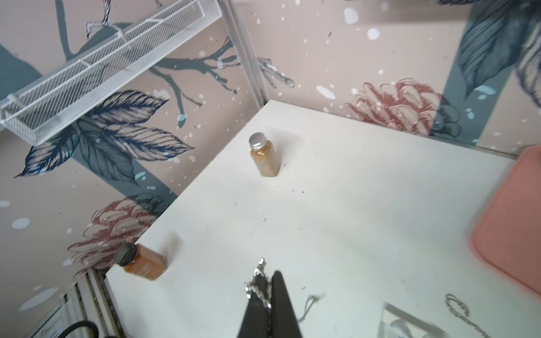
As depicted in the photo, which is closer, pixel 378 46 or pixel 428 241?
pixel 428 241

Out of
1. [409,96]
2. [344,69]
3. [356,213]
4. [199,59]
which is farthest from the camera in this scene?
[199,59]

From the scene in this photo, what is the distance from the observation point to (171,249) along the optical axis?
20.66 inches

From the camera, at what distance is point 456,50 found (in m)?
0.379

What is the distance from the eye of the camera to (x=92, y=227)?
0.538 meters

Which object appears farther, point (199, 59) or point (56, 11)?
point (199, 59)

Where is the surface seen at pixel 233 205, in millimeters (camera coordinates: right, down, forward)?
(-98, 88, 546)

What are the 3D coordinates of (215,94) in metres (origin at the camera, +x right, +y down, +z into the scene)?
(-0.181, -0.230, 0.678)

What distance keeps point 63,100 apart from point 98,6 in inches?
7.62

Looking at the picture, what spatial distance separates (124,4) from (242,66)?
354 millimetres

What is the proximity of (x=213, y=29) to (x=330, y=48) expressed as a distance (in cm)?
34.5

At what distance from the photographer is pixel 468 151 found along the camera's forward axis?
1.448ft

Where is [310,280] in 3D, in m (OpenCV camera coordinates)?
(0.075, 0.193, 0.392)

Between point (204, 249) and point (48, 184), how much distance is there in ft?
1.192

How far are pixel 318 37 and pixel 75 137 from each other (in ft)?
2.015

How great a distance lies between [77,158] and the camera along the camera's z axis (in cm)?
47.0

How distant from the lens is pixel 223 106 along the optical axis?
71.3 cm

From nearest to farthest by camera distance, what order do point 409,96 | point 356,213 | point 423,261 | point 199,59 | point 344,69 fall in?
point 423,261
point 356,213
point 409,96
point 344,69
point 199,59

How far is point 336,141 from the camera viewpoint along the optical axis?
56.1 centimetres

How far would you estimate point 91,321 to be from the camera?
1.523 ft

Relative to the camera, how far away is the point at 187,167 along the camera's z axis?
68.6cm

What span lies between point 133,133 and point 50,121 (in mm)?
170

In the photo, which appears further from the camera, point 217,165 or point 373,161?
point 217,165
